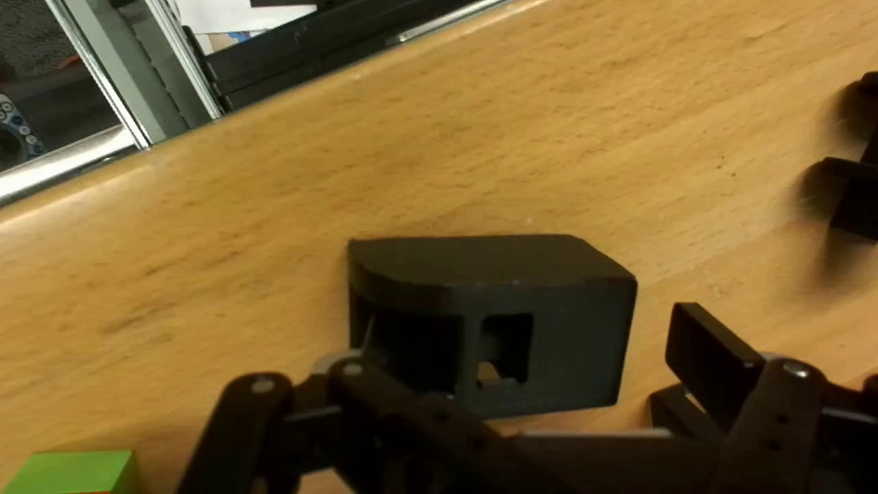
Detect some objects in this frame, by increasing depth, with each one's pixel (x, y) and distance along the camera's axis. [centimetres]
1. black plastic part: [505, 326], 15.2 cm
2. black plastic part: [671, 409], 20.6 cm

